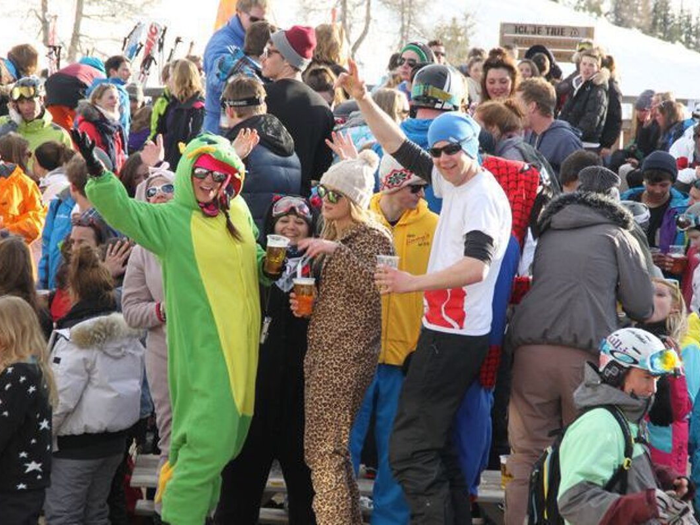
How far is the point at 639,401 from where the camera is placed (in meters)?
8.35

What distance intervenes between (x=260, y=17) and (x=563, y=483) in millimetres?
8326

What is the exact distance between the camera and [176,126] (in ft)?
58.9

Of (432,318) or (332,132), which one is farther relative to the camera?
(332,132)

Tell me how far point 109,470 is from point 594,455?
4168mm

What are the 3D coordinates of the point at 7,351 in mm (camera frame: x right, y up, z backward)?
(-1709, -444, -10069)

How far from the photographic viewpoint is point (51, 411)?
10.2 m

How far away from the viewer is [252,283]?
10272 mm

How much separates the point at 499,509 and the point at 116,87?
8851 mm

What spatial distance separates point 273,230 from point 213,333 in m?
1.26

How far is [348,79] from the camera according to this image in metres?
10.1

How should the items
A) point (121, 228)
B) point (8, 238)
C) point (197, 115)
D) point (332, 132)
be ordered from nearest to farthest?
point (121, 228) < point (8, 238) < point (332, 132) < point (197, 115)

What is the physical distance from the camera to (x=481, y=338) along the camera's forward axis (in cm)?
988

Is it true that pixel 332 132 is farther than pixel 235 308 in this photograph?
Yes

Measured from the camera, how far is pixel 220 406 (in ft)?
32.3

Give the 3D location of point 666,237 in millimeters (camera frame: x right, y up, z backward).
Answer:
(2466, 192, -15752)

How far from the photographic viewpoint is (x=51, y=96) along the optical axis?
68.8ft

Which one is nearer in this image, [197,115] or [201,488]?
[201,488]

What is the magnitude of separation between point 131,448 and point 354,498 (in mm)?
3305

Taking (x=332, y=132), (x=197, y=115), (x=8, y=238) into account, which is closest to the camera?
(x=8, y=238)

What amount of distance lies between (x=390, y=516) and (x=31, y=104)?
8.21 m

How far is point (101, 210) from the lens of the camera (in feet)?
30.7

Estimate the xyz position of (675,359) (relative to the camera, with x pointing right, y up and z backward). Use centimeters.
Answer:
(135, -40, -840)
